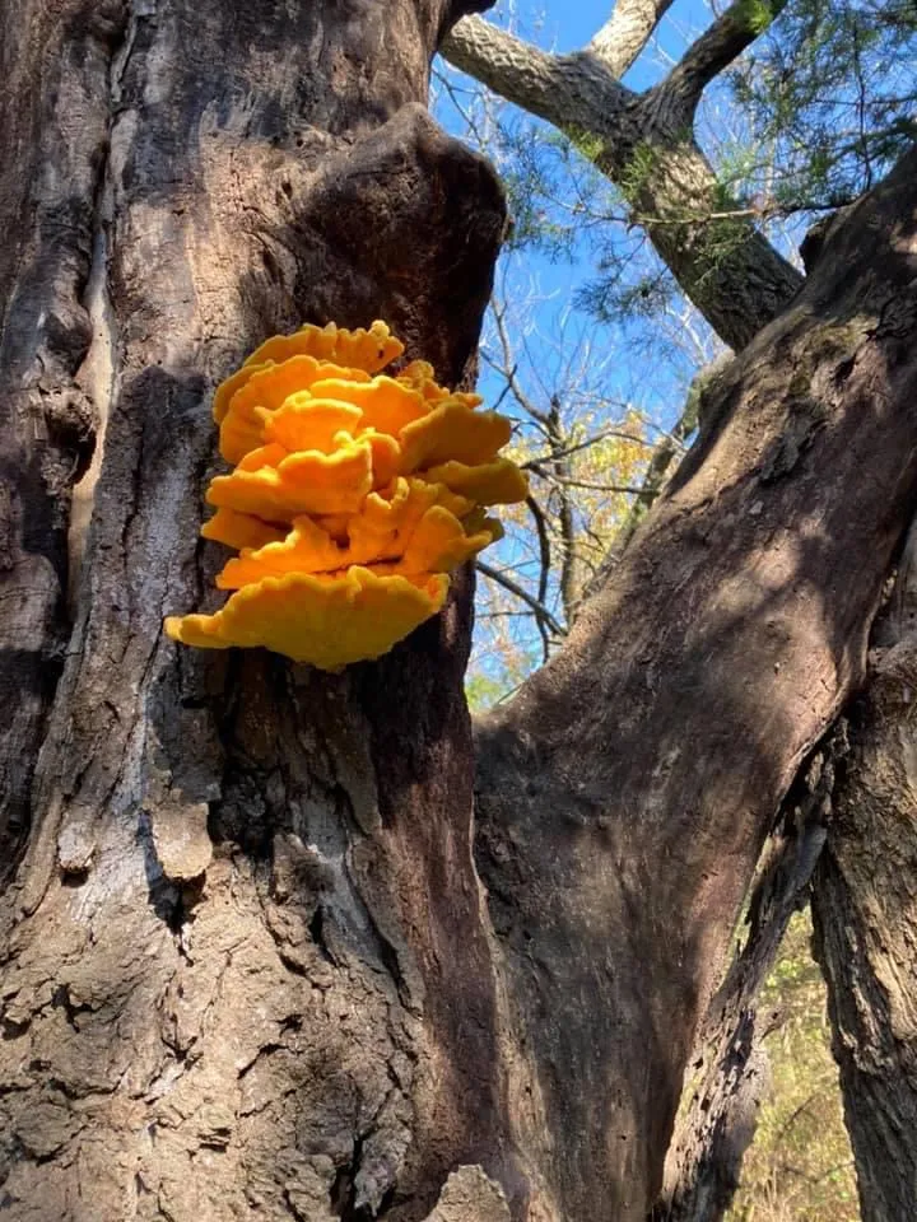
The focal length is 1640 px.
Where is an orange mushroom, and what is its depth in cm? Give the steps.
Position in the image: (344, 498)
Edges: (275, 651), (400, 345)
Apparent size = √((400 − 275)² + (651 − 345)²) = 331 px
True size ≈ 28.0 cm
Distance from the camera = focal length × true size ÷ apparent size = 1640 × 28.0 ÷ 331 = 138.7 cm
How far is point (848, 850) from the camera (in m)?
1.715
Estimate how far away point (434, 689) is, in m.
1.505
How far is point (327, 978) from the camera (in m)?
1.377
